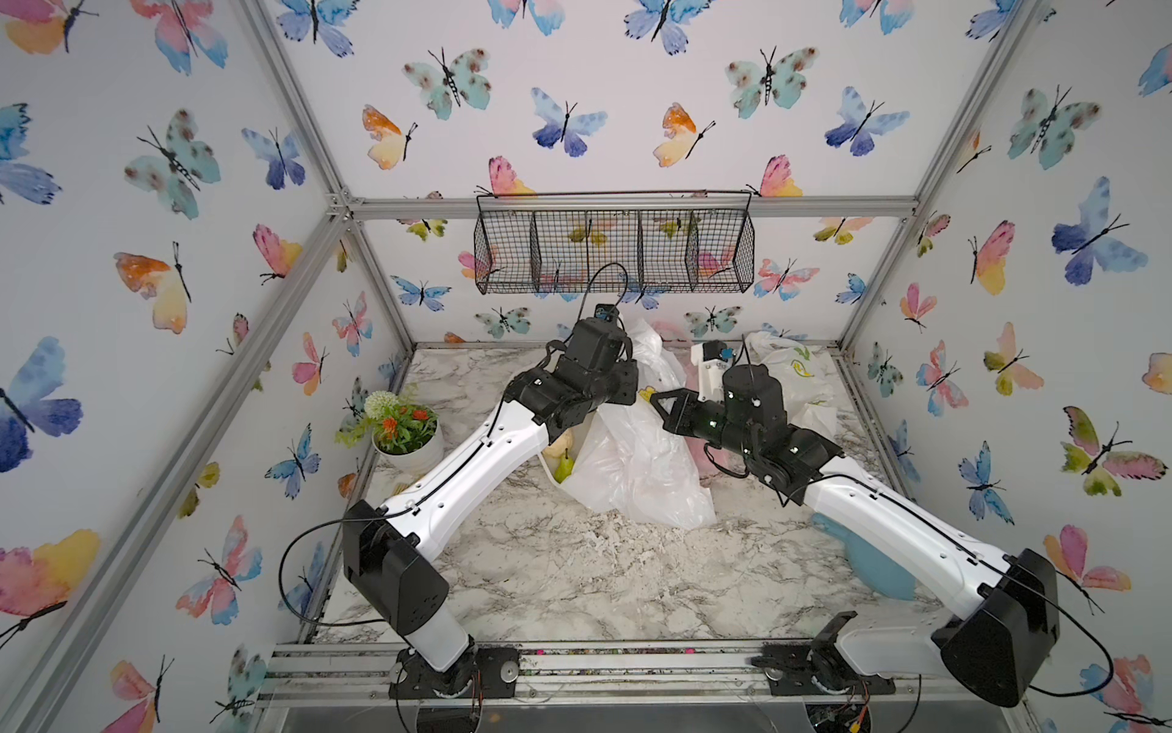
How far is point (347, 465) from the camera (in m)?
0.907
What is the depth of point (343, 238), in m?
0.976
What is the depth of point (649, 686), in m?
0.744
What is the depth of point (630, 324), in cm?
72.7
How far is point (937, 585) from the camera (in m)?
0.447
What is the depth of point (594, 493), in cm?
83.3
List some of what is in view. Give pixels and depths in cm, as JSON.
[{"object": "potted flower plant", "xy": [406, 438], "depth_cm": 85.4}, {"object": "aluminium front rail", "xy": [658, 670], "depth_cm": 76.7}]
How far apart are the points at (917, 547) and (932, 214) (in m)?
0.799
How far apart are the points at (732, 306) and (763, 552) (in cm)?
60.9
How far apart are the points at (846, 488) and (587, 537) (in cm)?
53.2
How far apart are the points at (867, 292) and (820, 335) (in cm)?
16.9
